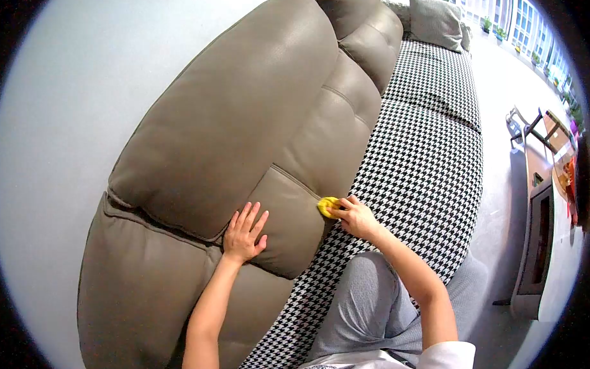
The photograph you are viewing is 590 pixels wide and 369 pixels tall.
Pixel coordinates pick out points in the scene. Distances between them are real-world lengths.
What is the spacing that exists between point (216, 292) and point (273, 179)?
31.6cm

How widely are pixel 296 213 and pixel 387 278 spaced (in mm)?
301

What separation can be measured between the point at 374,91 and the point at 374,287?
0.669 meters

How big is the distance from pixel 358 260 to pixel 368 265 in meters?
0.030

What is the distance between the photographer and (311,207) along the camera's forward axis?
544mm

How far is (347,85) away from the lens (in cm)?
57.4

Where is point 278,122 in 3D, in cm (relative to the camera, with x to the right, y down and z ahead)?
(-3.9, -14.8, 45.7)

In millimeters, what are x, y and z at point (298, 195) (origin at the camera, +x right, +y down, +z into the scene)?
(9, 29, 527)

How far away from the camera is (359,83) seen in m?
0.603

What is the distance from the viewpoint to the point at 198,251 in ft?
1.383

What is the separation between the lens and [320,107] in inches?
20.25

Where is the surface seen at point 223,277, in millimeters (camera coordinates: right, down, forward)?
(-172, 226, 419)

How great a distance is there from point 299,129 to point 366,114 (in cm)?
28.8

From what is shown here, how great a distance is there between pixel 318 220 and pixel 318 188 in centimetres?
9.3

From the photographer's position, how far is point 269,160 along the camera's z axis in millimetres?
472

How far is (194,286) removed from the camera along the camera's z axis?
361 mm

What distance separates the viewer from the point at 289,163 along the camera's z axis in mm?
500

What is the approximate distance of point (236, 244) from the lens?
1.496ft
